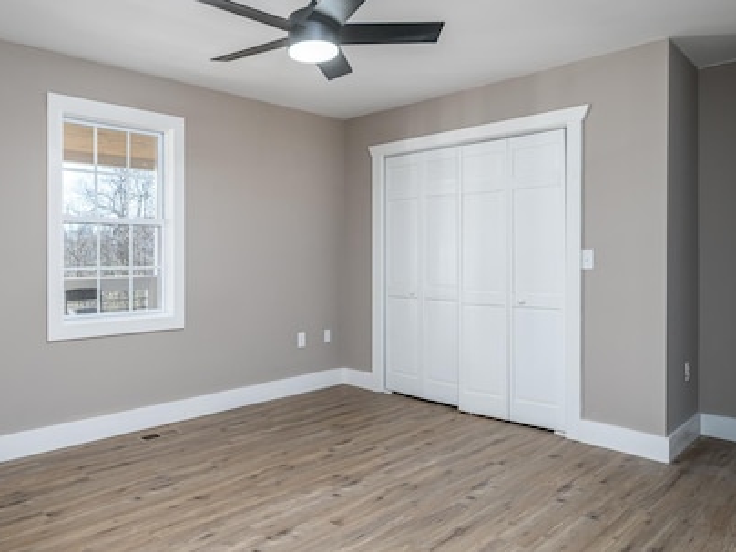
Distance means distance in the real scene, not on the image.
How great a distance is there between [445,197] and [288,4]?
238 centimetres

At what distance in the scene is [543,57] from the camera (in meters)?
4.01

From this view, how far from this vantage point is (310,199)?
5.33 m

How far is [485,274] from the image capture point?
15.4ft

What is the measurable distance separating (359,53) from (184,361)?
263cm

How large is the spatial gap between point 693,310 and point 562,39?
2.15m

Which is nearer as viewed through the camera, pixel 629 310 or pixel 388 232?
pixel 629 310

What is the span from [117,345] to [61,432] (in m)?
0.68

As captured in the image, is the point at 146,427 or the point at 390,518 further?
the point at 146,427

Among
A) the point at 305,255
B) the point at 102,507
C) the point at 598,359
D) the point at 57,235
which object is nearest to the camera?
the point at 102,507

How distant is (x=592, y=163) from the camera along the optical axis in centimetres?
411

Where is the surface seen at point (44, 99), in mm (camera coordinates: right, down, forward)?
(-2136, -1170, 3400)

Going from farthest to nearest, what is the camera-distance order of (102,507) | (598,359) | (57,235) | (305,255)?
(305,255), (598,359), (57,235), (102,507)

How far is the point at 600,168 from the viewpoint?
409 cm

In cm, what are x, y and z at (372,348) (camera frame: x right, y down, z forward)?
(2, 70, 546)

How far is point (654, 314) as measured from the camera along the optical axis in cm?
391

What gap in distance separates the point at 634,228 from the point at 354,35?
239cm

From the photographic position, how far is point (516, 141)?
4468 mm

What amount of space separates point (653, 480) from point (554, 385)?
36.7 inches

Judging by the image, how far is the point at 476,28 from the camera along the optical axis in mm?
3433

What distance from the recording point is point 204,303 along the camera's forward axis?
4434 mm

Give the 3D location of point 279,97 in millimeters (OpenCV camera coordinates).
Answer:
(-769, -1540, 4714)
